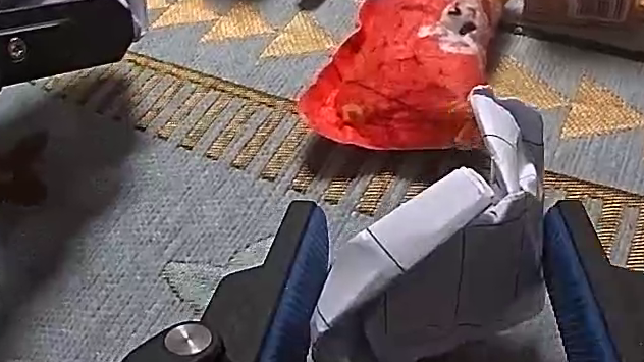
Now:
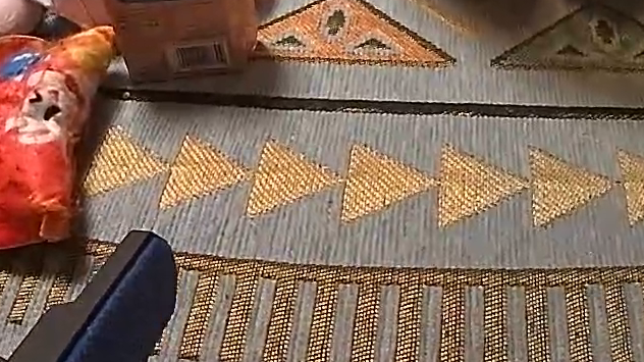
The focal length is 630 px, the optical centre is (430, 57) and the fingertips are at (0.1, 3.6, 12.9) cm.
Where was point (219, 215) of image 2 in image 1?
[620, 153]
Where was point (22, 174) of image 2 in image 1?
[446, 80]
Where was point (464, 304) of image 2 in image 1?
out of view
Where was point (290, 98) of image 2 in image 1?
out of view
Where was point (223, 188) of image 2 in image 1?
[623, 129]
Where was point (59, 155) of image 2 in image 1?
[478, 69]
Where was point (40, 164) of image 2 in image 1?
[464, 74]
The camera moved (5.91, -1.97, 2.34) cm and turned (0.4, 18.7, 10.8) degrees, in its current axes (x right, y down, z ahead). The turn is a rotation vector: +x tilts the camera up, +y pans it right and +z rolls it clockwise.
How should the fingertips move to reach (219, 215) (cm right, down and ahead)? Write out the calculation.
Same point in image 1: (620, 153)
Lens distortion: too large to triangulate
Estimated depth ≈ 16.3 cm
Right of the camera ≈ -5.8 cm
Down from the camera ≈ 4.3 cm
Offset = (right, down, depth) - fingertips = (-5.8, 4.3, 16.3) - (0.1, 3.6, 12.9) = (-5.9, 0.7, 3.4) cm
Between the fingers? no
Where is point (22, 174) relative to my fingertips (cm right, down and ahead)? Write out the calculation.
Same point in image 1: (446, 80)
Lens distortion: too large to triangulate
Estimated depth ≈ 14.0 cm
Right of the camera ≈ -10.9 cm
Down from the camera ≈ 3.1 cm
Offset = (right, down, depth) - fingertips = (-10.9, 3.1, 14.0) - (0.1, 3.6, 12.9) = (-11.0, -0.5, 1.1) cm
Between the fingers? no
